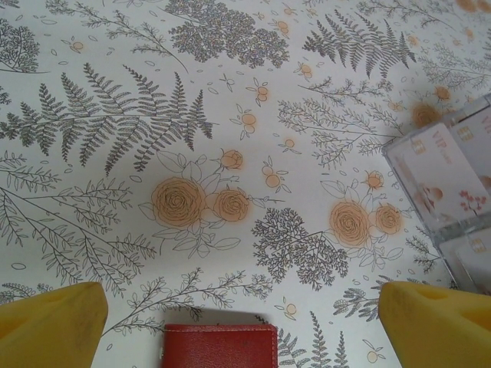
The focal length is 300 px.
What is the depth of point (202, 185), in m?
0.237
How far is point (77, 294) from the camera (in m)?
0.081
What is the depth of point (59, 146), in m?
0.218
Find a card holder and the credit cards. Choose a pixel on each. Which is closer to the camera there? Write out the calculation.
Card holder: at (220, 345), depth ≈ 19.2 cm
Credit cards: at (443, 165), depth ≈ 26.4 cm
Compare the depths: 19.2 < 26.4
Closer to the camera: card holder
